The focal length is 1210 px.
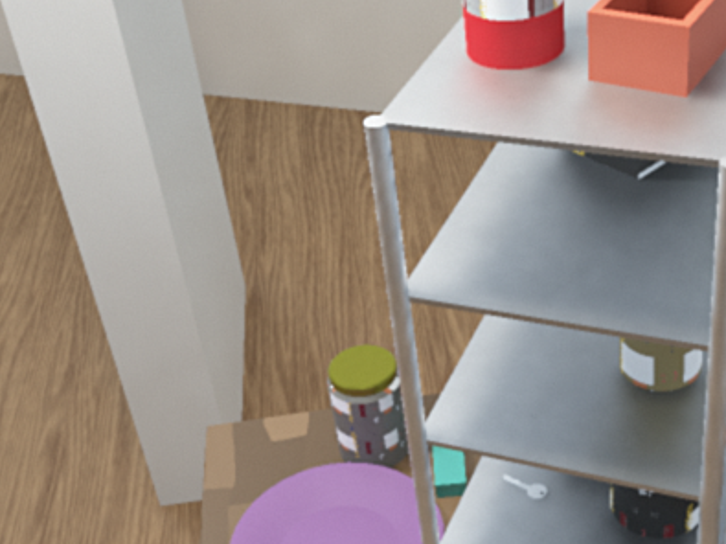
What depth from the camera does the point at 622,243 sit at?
960 millimetres

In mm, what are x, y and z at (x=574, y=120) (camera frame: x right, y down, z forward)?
(145, -104, 821)

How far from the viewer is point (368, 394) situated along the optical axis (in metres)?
1.368

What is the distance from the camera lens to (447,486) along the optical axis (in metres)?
1.382

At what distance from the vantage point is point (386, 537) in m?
1.350

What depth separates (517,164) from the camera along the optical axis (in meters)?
1.078

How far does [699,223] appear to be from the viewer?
969mm

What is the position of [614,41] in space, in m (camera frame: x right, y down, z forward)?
(0.176, -0.162, 0.836)

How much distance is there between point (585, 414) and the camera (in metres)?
1.026

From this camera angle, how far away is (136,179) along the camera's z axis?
2.262 metres

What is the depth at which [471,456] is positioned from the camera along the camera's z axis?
1441mm

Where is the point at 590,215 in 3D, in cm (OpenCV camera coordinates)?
(19.0, -4.7, 99.7)
